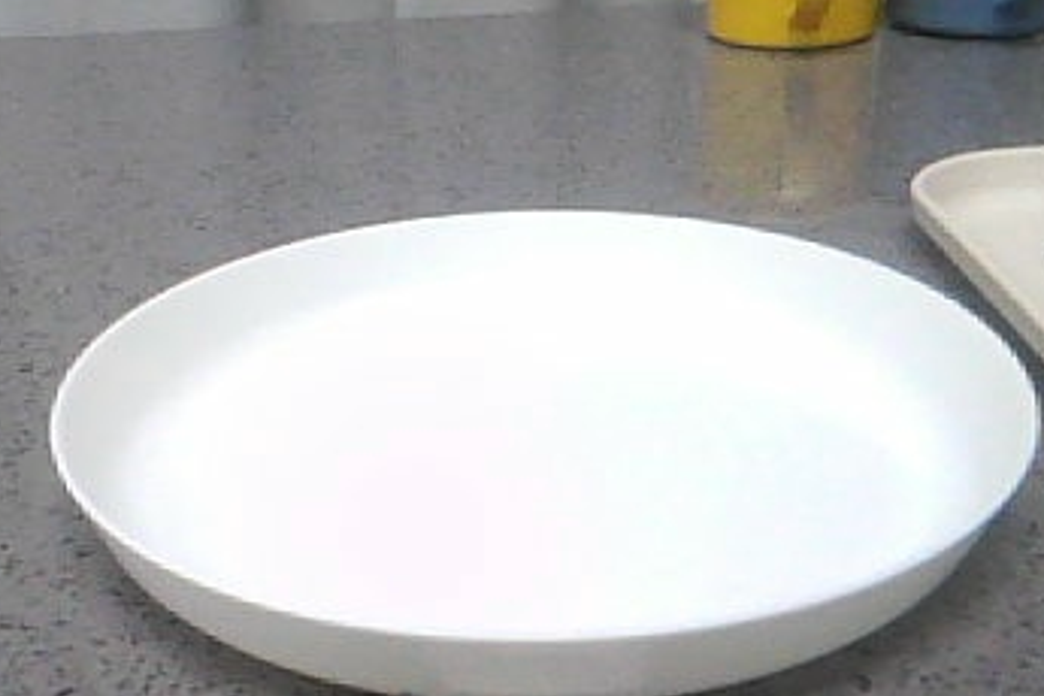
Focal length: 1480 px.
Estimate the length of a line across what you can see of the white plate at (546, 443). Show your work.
True size ≈ 16.9 cm
Edge pixels: (55, 459), (1033, 459)
Apparent size = 1033 - 55 = 978 px
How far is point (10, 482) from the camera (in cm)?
30.7
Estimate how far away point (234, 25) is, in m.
0.683
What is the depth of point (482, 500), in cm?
28.7
